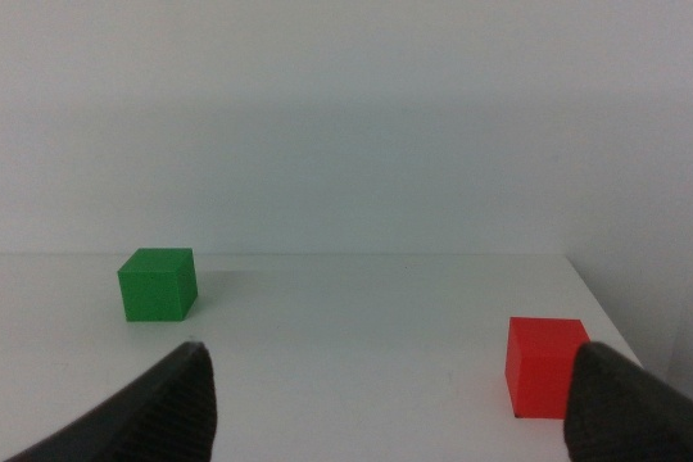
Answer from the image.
Q1. Copying the photo's arrangement of the red cube at (544,367) and the green cube at (157,282) onto a shelf, which side would the red cube at (544,367) occupy, left or right?
A1. right

Q2. From the camera's view, does putting your hand on the right side of the red cube at (544,367) and pushing move the red cube at (544,367) toward the green cube at (157,282)?
A2. yes

Q3. If you slide a card upward over the picture from the bottom, which of the red cube at (544,367) or the green cube at (157,282) disappears sooner?
A3. the red cube

